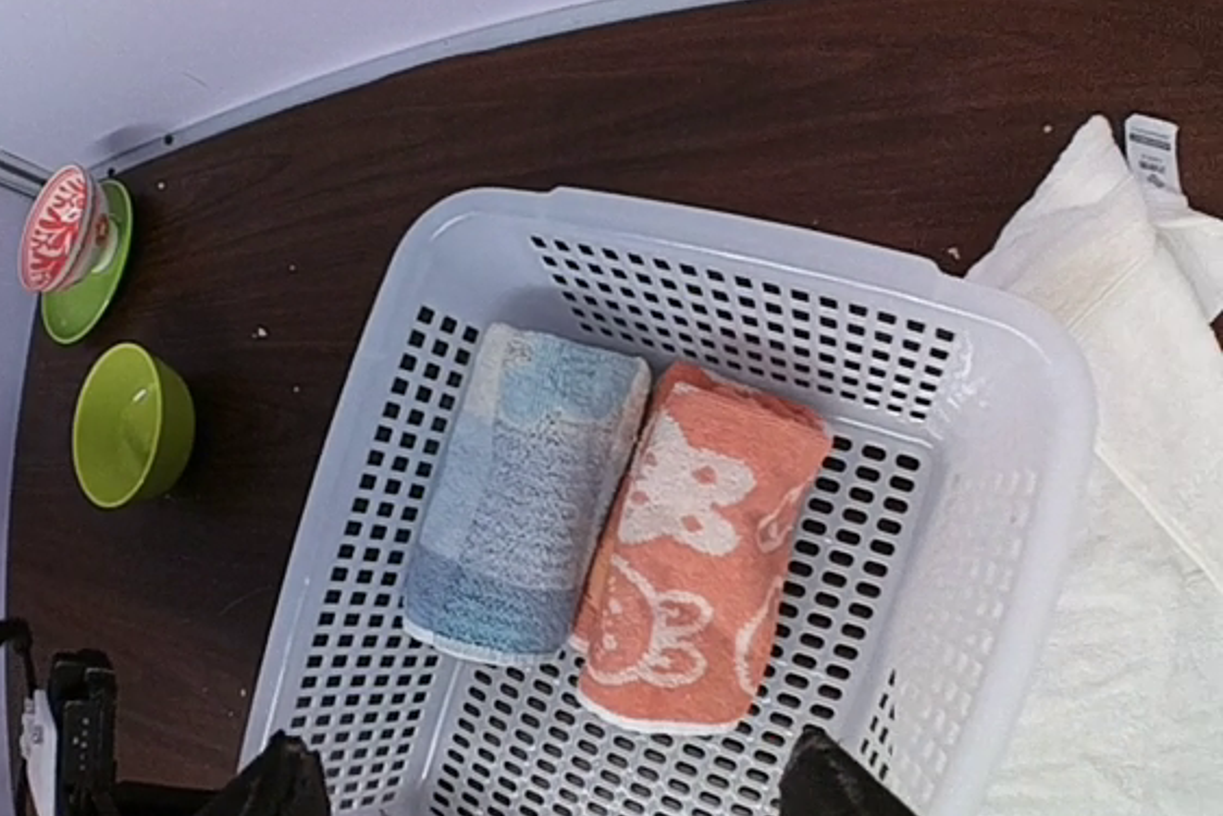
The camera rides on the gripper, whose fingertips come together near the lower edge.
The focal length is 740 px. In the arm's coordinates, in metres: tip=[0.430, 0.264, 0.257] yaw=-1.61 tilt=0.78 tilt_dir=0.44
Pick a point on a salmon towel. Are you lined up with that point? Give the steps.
Salmon towel: pixel (680, 610)
Spot straight below the gripper: (758, 642)
Error right in the image ≈ -0.027 m
Error up in the image ≈ 0.015 m
Image right, in the arm's axes = (cos(yaw), sin(yaw)) = (cos(-1.61), sin(-1.61)) = (-0.039, -0.999)
Image up, in the arm's axes = (-sin(yaw), cos(yaw)) = (0.999, -0.039)
Move = error right · image right + error up · image up = -0.027 · (-0.039, -0.999) + 0.015 · (0.999, -0.039) = (0.016, 0.026) m
New position = tip + move = (0.430, 0.264) + (0.016, 0.026) = (0.446, 0.290) m
Distance to move = √(0.016² + 0.026²) = 0.031 m
Lined up (within 0.02 m)? 0.031 ≥ 0.02, so no
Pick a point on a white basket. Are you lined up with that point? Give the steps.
White basket: pixel (479, 790)
Spot straight below the gripper: (758, 642)
Error right in the image ≈ -0.150 m
Error up in the image ≈ -0.086 m
Image right, in the arm's axes = (cos(yaw), sin(yaw)) = (cos(-1.61), sin(-1.61)) = (-0.039, -0.999)
Image up, in the arm's axes = (-sin(yaw), cos(yaw)) = (0.999, -0.039)
Move = error right · image right + error up · image up = -0.150 · (-0.039, -0.999) + (-0.086) · (0.999, -0.039) = (-0.080, 0.153) m
New position = tip + move = (0.430, 0.264) + (-0.080, 0.153) = (0.350, 0.417) m
Distance to move = √((-0.080)² + 0.153²) = 0.173 m
Lined up (within 0.02 m)? 0.173 ≥ 0.02, so no
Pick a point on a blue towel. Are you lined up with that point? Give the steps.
Blue towel: pixel (542, 431)
Spot straight below the gripper: (758, 642)
Error right in the image ≈ -0.072 m
Error up in the image ≈ 0.084 m
Image right, in the arm's axes = (cos(yaw), sin(yaw)) = (cos(-1.61), sin(-1.61)) = (-0.039, -0.999)
Image up, in the arm's axes = (-sin(yaw), cos(yaw)) = (0.999, -0.039)
Move = error right · image right + error up · image up = -0.072 · (-0.039, -0.999) + 0.084 · (0.999, -0.039) = (0.087, 0.069) m
New position = tip + move = (0.430, 0.264) + (0.087, 0.069) = (0.517, 0.333) m
Distance to move = √(0.087² + 0.069²) = 0.111 m
Lined up (within 0.02 m)? 0.111 ≥ 0.02, so no
